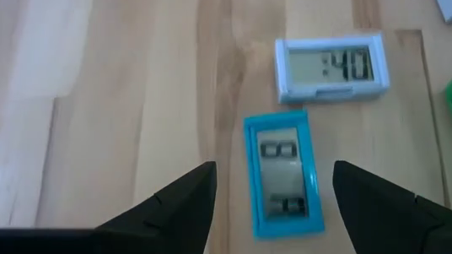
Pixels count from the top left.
The white clock at (x=331, y=67) — how wide is it in reality (mm)?
36 mm
Tell me the actual length of the white clock at (x=331, y=67). (in mm)
62 mm
Roughly how far is the white clock at (x=331, y=67) from the teal clock at (x=283, y=174) in the actual scene (mm)?
66 mm
